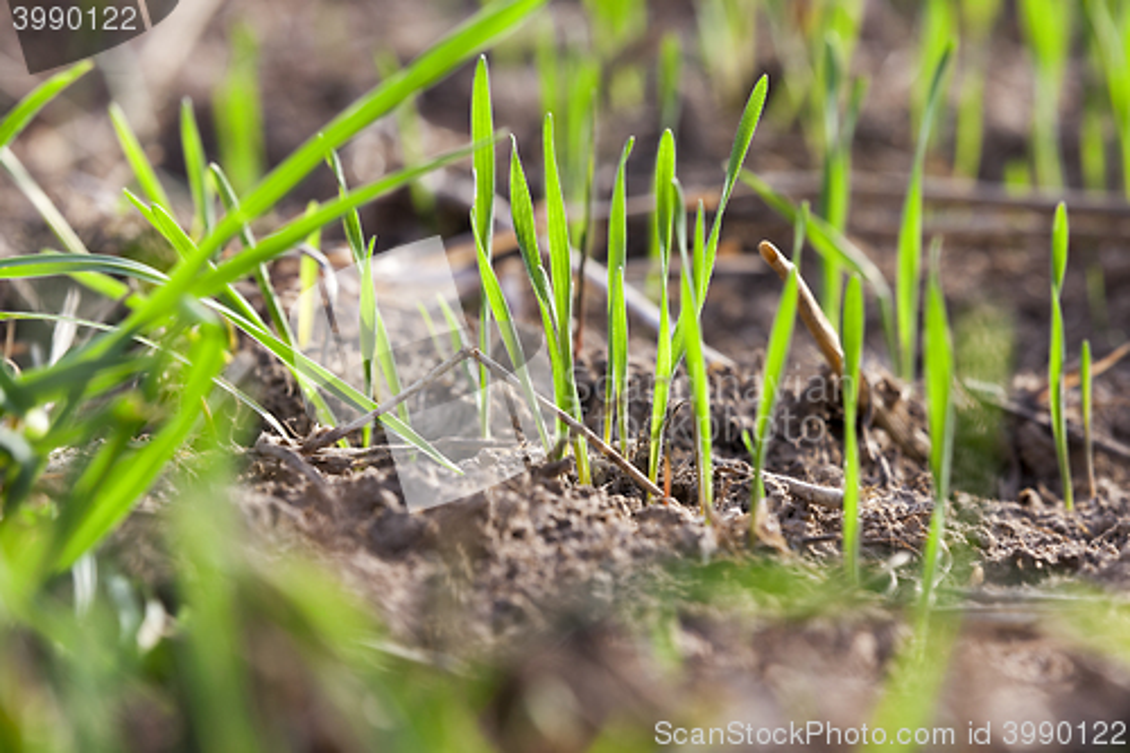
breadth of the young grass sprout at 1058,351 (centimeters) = 0.4
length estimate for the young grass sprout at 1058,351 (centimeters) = 7.8
